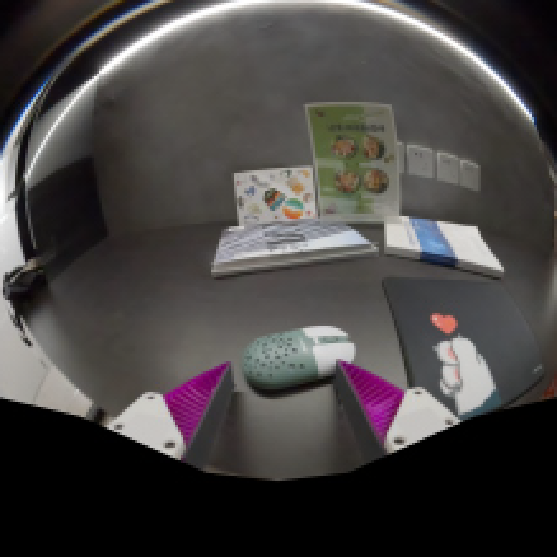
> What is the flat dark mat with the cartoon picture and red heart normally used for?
It gives a computer mouse a smooth surface to move on.
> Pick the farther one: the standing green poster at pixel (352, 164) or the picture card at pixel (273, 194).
The picture card sits farther back.
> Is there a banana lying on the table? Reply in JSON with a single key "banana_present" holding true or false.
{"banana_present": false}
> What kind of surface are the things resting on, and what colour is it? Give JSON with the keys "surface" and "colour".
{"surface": "table", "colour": "dark grey"}
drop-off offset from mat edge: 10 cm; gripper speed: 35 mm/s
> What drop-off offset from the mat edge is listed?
10 cm
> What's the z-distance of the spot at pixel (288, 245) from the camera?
About 16.7 inches from the camera.
